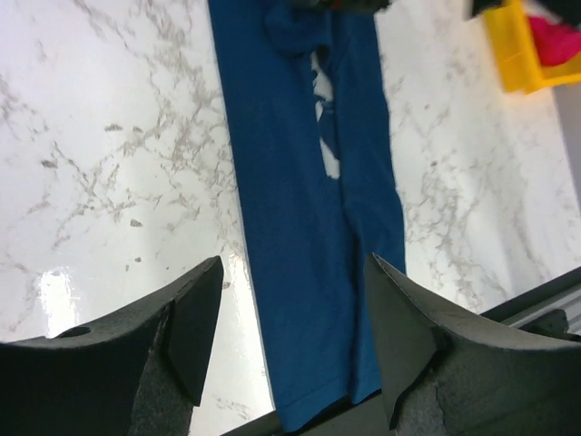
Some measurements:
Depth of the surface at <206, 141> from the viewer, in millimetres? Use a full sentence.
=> In camera coordinates, the surface at <206, 141> has a depth of 367 mm.
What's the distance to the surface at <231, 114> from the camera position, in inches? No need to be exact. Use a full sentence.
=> From the viewpoint of this photo, the surface at <231, 114> is 15 in away.
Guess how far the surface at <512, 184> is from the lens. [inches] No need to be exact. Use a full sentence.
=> The surface at <512, 184> sits 23 in from the camera.
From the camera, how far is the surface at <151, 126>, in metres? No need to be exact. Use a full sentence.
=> The surface at <151, 126> sits 0.34 m from the camera.
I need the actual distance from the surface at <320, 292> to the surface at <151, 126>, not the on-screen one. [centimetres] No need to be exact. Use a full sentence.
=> The Euclidean distance from the surface at <320, 292> to the surface at <151, 126> measures 25 cm.
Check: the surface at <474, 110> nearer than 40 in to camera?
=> yep
